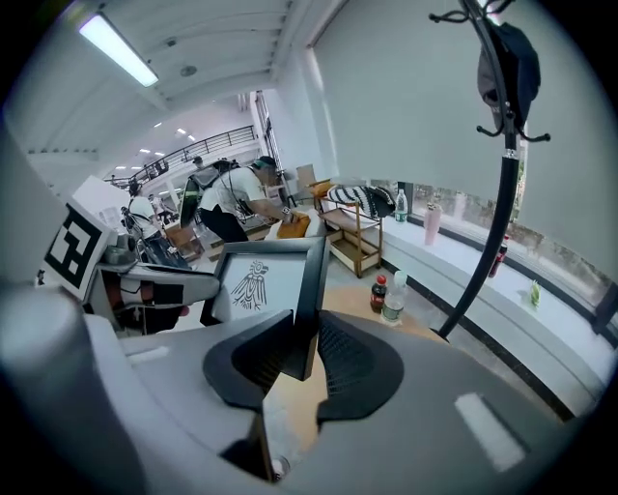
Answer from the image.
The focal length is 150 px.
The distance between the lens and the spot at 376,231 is 1.24 metres.
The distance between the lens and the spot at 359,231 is 1.05 metres.
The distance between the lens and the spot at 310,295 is 0.10 metres.
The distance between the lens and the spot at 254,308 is 0.12 metres.
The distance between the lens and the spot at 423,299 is 0.91 metres.
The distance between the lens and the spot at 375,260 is 1.29 metres.
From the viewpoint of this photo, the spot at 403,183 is 1.03 metres away.
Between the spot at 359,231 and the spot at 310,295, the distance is 1.03 metres.
